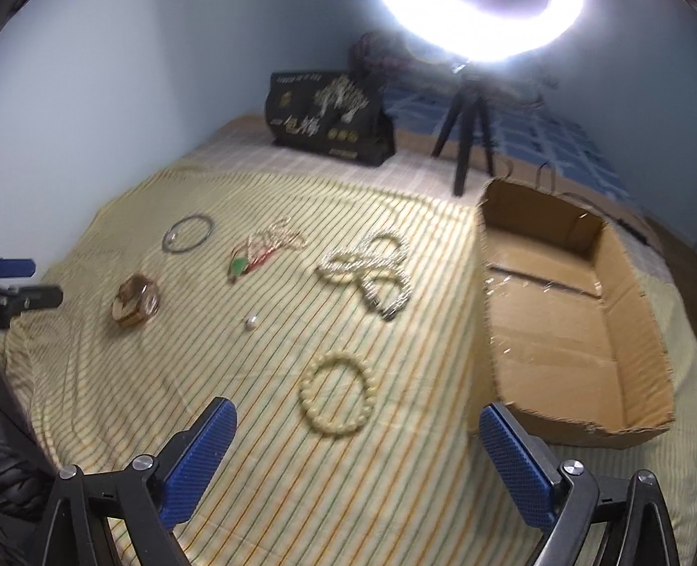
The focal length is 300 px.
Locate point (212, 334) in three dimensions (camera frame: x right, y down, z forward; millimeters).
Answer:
(-121, 43, 249)

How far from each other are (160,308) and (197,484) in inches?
9.99

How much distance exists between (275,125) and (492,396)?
54.5 cm

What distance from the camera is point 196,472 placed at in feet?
0.224

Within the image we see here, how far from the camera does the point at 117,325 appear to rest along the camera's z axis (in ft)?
0.848

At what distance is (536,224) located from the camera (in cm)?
31.0

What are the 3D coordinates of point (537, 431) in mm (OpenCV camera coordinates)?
(113, 85, 139)

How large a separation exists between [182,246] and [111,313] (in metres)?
0.122

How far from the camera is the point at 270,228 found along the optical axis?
34.6 centimetres

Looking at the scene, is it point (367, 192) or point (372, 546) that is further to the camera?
point (367, 192)

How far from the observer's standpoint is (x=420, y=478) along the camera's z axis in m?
0.164

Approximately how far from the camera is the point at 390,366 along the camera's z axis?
22.3 centimetres

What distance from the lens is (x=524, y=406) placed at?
7.33 inches

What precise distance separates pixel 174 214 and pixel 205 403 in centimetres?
29.7

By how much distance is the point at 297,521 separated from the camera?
0.485 feet

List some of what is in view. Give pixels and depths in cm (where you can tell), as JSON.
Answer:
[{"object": "open cardboard box", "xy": [580, 315], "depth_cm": 24.1}, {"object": "tripod", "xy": [469, 133], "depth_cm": 36.7}, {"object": "bead bracelet", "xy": [338, 394]}]

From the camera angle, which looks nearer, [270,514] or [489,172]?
[270,514]
